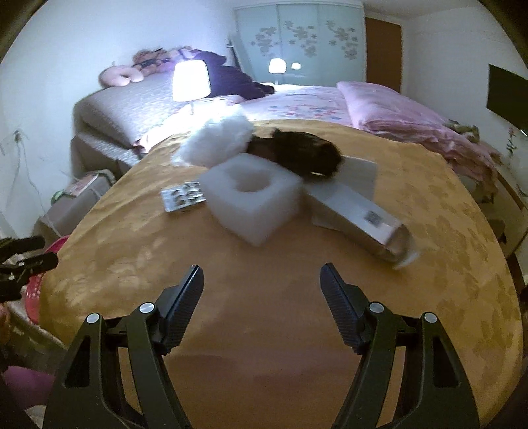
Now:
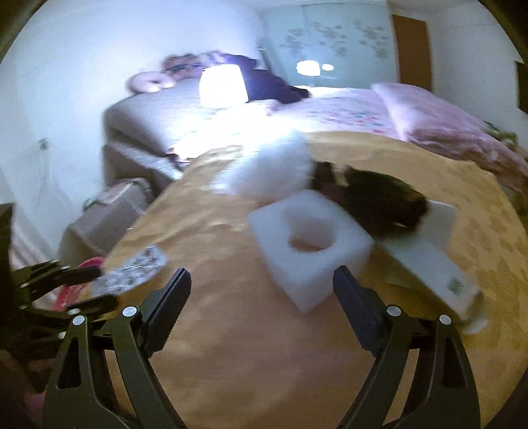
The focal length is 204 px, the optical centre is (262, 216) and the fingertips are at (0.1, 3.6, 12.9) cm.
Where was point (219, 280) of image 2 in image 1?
[171, 227]
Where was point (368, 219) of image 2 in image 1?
[293, 167]
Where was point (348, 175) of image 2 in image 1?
[275, 135]
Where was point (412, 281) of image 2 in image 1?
[332, 218]
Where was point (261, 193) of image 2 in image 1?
[209, 159]
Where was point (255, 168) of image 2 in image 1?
[202, 136]
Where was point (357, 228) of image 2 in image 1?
[285, 174]
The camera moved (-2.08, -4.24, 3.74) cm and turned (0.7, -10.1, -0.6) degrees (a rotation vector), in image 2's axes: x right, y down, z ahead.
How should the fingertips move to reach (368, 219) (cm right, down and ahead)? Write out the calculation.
In image 1: (293, 167)
Lens distortion: large, but it mostly cancels out here
With the camera's turn undone = (293, 167) rotated by (-0.7, 10.1, 0.6) degrees = (332, 168)
Disparity in y = 168 − 219 = -51 px
Pixels from centre = 168 − 216 = -48 px
Depth = (focal length × move down − pixels from centre × move ahead) ÷ disparity = (204 × (-4.24) − (-48) × 3.74) ÷ (-51) = (-864.96 − (-179.52)) ÷ (-51) = -685.44 ÷ (-51) = 13.4 cm
Right of the camera ≈ 7.7 cm
Down from the camera ≈ 0.2 cm
From the fingertips = (right, down, depth) − fingertips = (7.7, 0.2, 13.4) − (0.1, 3.6, 12.9) = (7.6, -3.4, 0.5) cm
Between the fingers? no
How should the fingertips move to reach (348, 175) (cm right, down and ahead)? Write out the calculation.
In image 1: (275, 135)
Lens distortion: too large to triangulate
Depth by eye ≈ 14.2 cm
Right of the camera ≈ 6.5 cm
Down from the camera ≈ -3.1 cm
From the fingertips = (right, down, depth) − fingertips = (6.5, -3.1, 14.2) − (0.1, 3.6, 12.9) = (6.4, -6.7, 1.3) cm
Between the fingers? no
